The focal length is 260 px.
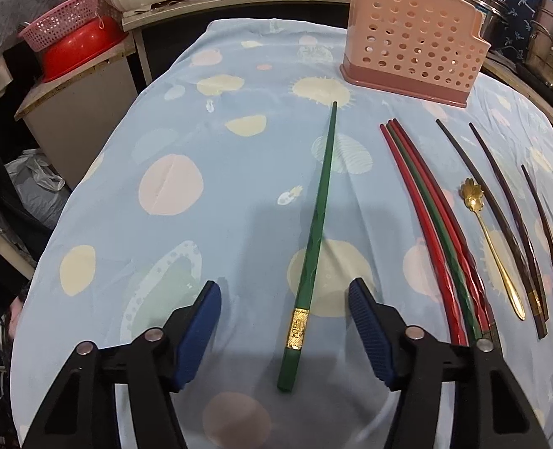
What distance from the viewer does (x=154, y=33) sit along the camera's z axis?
42.5 centimetres

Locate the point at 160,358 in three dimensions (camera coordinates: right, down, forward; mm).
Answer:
(-37, 43, 68)

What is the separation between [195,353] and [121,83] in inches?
25.99

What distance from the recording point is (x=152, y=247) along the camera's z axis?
13.5 cm

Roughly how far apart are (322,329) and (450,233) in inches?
4.25

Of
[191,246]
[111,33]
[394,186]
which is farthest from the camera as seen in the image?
[111,33]

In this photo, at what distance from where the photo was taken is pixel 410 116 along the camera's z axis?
222 millimetres

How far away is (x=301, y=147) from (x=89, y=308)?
180 millimetres

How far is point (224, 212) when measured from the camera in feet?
0.495

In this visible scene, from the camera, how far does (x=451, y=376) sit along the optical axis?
58 mm

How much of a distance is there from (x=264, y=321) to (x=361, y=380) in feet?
0.182

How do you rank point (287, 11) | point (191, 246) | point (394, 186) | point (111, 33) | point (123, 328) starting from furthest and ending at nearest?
point (287, 11) → point (111, 33) → point (394, 186) → point (191, 246) → point (123, 328)

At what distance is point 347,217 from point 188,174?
0.357ft

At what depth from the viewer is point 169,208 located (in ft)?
0.492

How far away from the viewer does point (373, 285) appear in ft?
0.420

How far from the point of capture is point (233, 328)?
113 mm

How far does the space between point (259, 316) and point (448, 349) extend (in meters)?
0.084

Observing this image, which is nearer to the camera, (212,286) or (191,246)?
(212,286)

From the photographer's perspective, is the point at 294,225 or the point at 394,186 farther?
the point at 394,186

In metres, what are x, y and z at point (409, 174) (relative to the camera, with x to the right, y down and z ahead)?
(0.102, -0.038, 0.175)

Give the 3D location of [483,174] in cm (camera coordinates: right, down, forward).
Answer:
(19.7, -4.6, 18.2)

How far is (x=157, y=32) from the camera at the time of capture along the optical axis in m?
0.426

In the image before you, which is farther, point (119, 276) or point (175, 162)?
point (175, 162)
